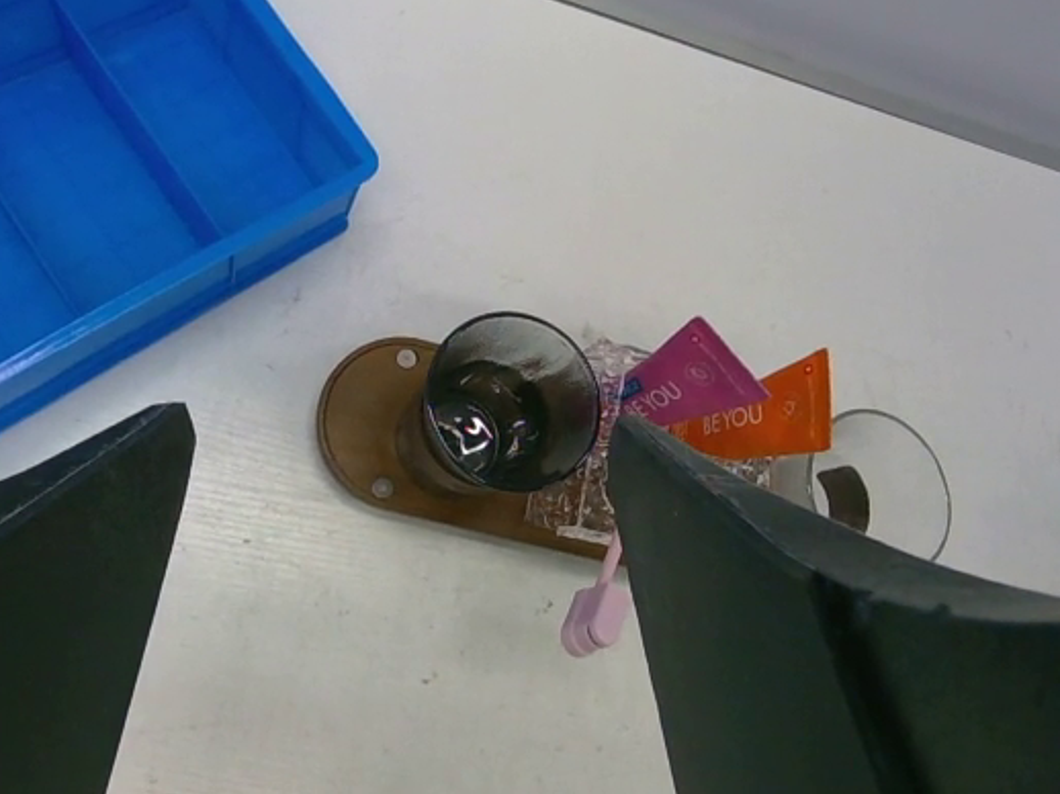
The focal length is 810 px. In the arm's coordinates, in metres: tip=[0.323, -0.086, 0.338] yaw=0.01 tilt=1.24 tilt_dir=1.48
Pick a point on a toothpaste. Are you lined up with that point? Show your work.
Toothpaste: pixel (768, 414)
Spot straight below the gripper: (268, 556)
Error right in the picture ≈ 0.216 m
Error up in the picture ≈ 0.059 m
Picture right, in the arm's axes = (cos(yaw), sin(yaw)) = (cos(0.01), sin(0.01)) = (1.000, 0.010)
Picture up, in the arm's axes = (-sin(yaw), cos(yaw)) = (-0.010, 1.000)
Move = error right * picture right + error up * picture up = 0.216 * (1.000, 0.010) + 0.059 * (-0.010, 1.000) = (0.215, 0.061) m
Goal = tip + move = (0.323, -0.086) + (0.215, 0.061) = (0.538, -0.025) m
Distance to move = sqrt(0.215^2 + 0.061^2) = 0.223 m
Lined up (within 0.02 m)? 0.223 >= 0.02, so no
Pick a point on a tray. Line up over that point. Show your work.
Tray: pixel (361, 440)
Spot straight below the gripper: (268, 556)
Error right in the picture ≈ 0.045 m
Error up in the picture ≈ 0.062 m
Picture right, in the arm's axes = (cos(yaw), sin(yaw)) = (cos(0.01), sin(0.01)) = (1.000, 0.010)
Picture up, in the arm's axes = (-sin(yaw), cos(yaw)) = (-0.010, 1.000)
Move = error right * picture right + error up * picture up = 0.045 * (1.000, 0.010) + 0.062 * (-0.010, 1.000) = (0.044, 0.062) m
Goal = tip + move = (0.323, -0.086) + (0.044, 0.062) = (0.367, -0.024) m
Distance to move = sqrt(0.044^2 + 0.062^2) = 0.076 m
Lined up to begin with (within 0.02 m)? 0.076 >= 0.02, so no
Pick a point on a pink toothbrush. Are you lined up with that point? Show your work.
Pink toothbrush: pixel (598, 604)
Spot straight below the gripper: (268, 556)
Error right in the picture ≈ 0.124 m
Error up in the picture ≈ -0.027 m
Picture right, in the arm's axes = (cos(yaw), sin(yaw)) = (cos(0.01), sin(0.01)) = (1.000, 0.010)
Picture up, in the arm's axes = (-sin(yaw), cos(yaw)) = (-0.010, 1.000)
Move = error right * picture right + error up * picture up = 0.124 * (1.000, 0.010) + (-0.027) * (-0.010, 1.000) = (0.124, -0.026) m
Goal = tip + move = (0.323, -0.086) + (0.124, -0.026) = (0.447, -0.112) m
Distance to move = sqrt(0.124^2 + (-0.026)^2) = 0.127 m
Lined up (within 0.02 m)? 0.127 >= 0.02, so no
